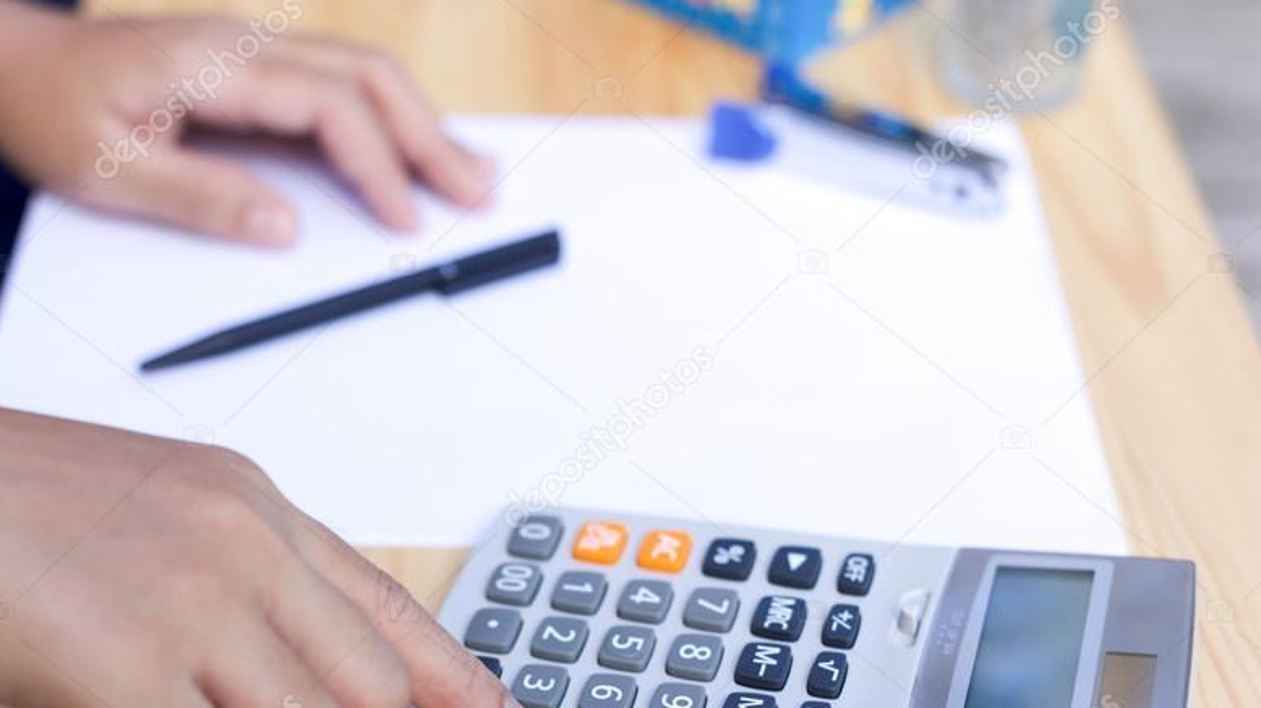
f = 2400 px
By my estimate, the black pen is 0.674 m from the camera.
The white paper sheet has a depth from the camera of 0.664 m.
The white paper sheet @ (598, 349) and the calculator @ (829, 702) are 0.154 m apart.
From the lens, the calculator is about 0.548 m away.
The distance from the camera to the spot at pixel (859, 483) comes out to 0.620 m.
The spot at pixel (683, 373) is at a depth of 0.655 m.
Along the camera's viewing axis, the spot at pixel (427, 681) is 0.545 m out.
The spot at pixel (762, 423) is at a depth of 0.639 m.
